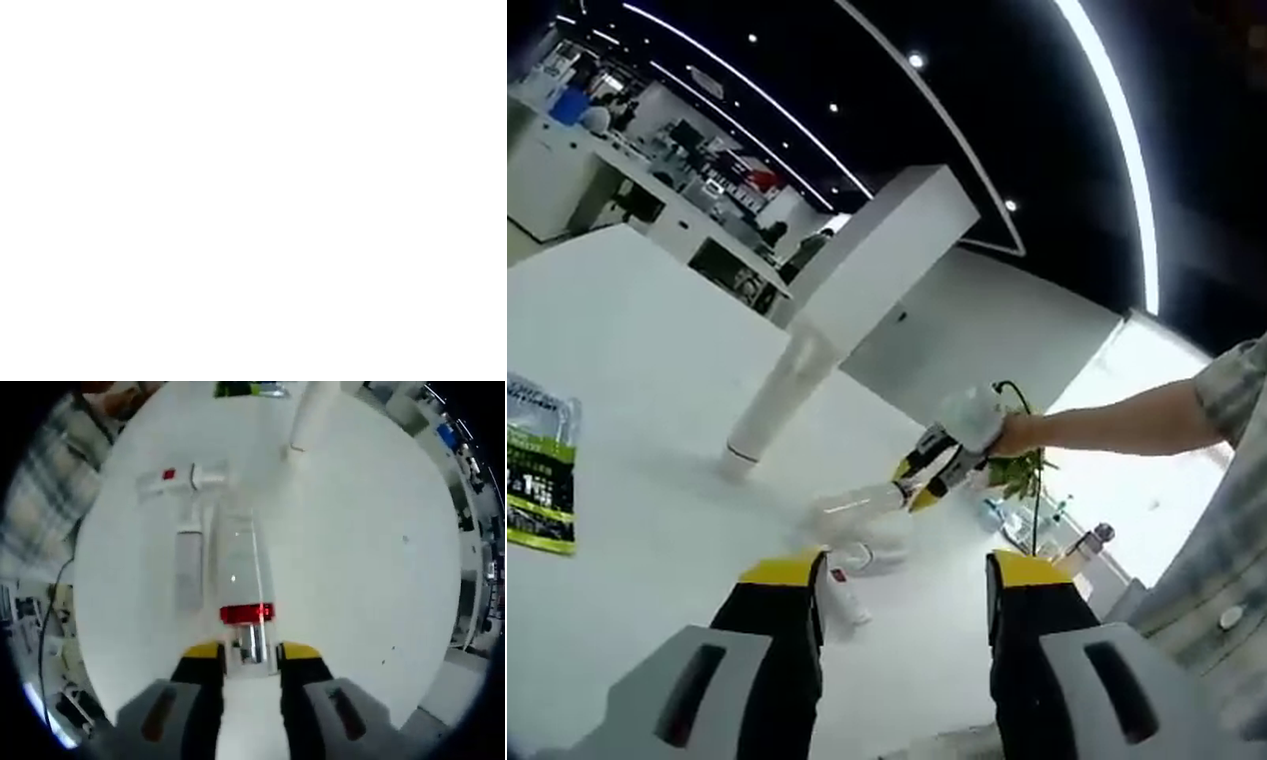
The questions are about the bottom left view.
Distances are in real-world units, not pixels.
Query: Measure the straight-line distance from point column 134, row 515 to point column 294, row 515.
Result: 0.213m
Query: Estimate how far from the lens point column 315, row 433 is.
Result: 0.191m
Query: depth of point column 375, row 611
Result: 0.192m
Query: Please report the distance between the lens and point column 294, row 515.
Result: 0.185m
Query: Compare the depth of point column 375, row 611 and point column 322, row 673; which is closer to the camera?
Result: point column 322, row 673
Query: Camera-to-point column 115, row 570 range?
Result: 0.171m
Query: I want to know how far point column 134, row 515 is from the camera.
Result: 0.174m
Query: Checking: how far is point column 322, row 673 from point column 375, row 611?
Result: 0.199m
